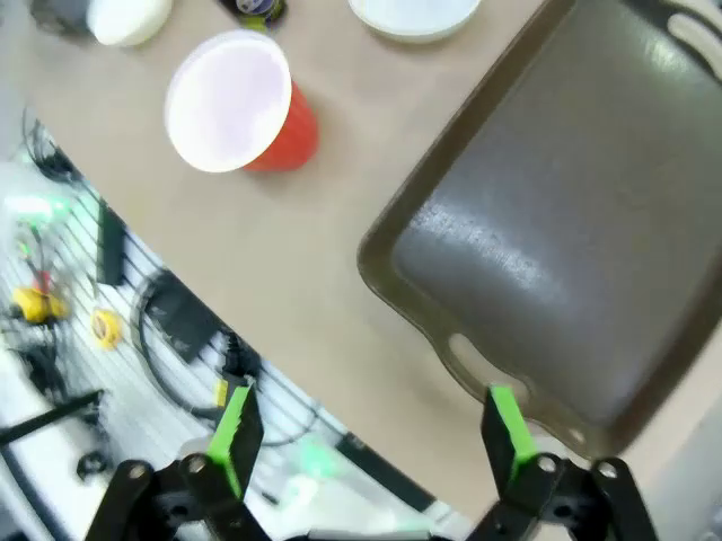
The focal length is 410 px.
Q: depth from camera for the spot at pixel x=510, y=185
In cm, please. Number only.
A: 31.4
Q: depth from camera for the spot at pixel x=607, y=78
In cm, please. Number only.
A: 28.5
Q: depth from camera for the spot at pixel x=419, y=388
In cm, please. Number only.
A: 34.7
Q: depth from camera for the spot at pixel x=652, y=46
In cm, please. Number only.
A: 27.0
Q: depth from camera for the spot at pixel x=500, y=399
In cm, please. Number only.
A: 12.2
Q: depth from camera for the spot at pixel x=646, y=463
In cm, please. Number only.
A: 29.6
